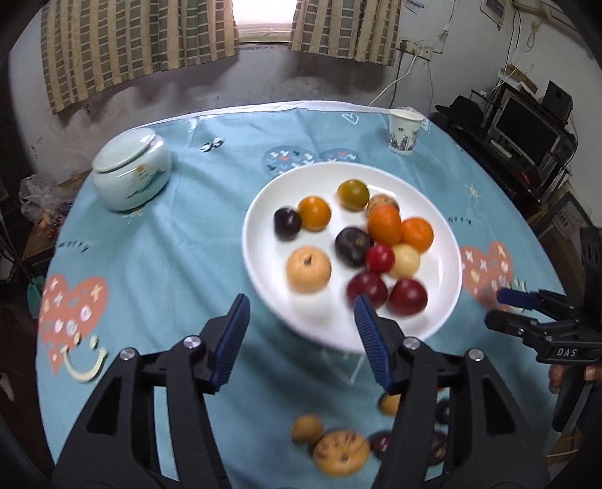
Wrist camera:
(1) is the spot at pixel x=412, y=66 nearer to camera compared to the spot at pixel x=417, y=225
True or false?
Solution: False.
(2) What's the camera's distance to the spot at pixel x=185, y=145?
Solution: Approximately 371 millimeters.
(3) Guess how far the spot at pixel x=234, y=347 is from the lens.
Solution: Approximately 85 millimeters.
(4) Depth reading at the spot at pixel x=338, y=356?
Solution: Approximately 186 millimeters.
